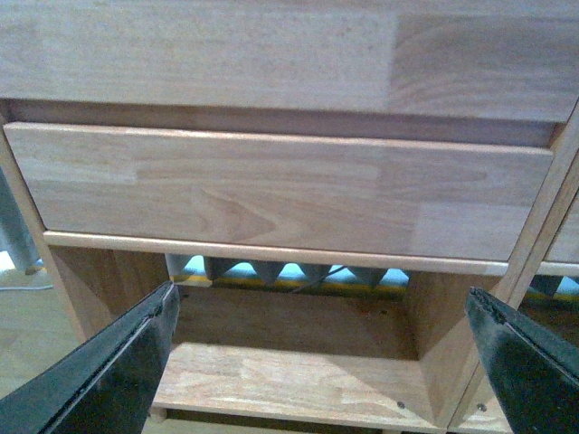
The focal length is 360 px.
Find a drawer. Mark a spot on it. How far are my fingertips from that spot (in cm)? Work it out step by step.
Where the fingertips would meet: pixel (320, 298), depth ≈ 10.2 cm
Drawer: pixel (272, 190), depth ≈ 37.9 cm
Forward = object depth − fingertip depth = 37.9 − 10.2 = 27.7 cm
Right of the fingertips ≈ -2.6 cm
Down from the fingertips ≈ -5.5 cm
Total distance = √(forward² + right² + down²) = √(27.7² + (-2.6)² + (-5.5)²) = 28.4 cm
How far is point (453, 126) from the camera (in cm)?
32.7
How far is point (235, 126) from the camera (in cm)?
34.8
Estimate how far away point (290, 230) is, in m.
0.404
